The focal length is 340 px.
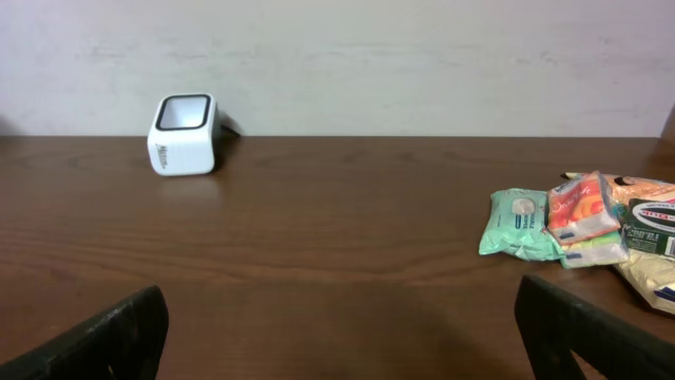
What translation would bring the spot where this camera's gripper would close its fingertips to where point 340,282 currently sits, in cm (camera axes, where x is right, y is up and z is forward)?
(0.6, -5.5, 23.2)

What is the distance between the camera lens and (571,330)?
2.87 inches

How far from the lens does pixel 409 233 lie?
387 mm

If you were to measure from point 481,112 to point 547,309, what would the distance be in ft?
1.886

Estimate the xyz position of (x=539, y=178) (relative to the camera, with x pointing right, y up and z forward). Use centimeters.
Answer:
(29.3, 1.4, 48.5)

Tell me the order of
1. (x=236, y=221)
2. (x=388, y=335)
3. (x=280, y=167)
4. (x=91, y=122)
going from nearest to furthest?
1. (x=388, y=335)
2. (x=236, y=221)
3. (x=280, y=167)
4. (x=91, y=122)

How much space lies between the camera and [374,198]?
44.8cm

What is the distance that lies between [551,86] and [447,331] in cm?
49.0

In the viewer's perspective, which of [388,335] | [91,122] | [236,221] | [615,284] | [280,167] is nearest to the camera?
[388,335]

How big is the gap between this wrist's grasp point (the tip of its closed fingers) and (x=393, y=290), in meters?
0.236

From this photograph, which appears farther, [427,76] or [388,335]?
[427,76]

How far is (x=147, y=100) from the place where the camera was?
1.942 feet

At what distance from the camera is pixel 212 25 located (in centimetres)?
52.4

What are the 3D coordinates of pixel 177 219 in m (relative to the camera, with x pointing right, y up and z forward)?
(-0.190, -0.037, 0.415)

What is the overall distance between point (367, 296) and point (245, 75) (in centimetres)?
41.9

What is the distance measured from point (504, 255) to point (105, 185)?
1.728 feet

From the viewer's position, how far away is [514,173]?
0.501 m

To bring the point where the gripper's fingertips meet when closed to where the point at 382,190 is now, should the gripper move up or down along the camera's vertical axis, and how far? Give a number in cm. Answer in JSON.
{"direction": "up", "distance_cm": 3.2}

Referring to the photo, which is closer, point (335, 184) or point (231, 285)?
point (231, 285)

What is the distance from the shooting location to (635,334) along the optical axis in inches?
2.46

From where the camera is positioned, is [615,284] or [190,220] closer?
[615,284]

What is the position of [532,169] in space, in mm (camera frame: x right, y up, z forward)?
(296, 28, 510)

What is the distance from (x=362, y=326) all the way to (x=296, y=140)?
392 mm

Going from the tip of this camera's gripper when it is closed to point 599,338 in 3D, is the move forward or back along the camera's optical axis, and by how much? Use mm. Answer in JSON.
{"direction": "back", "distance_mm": 29}

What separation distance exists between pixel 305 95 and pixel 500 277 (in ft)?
1.340

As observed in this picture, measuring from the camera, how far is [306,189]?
1.545ft

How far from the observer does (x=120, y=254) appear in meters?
0.362
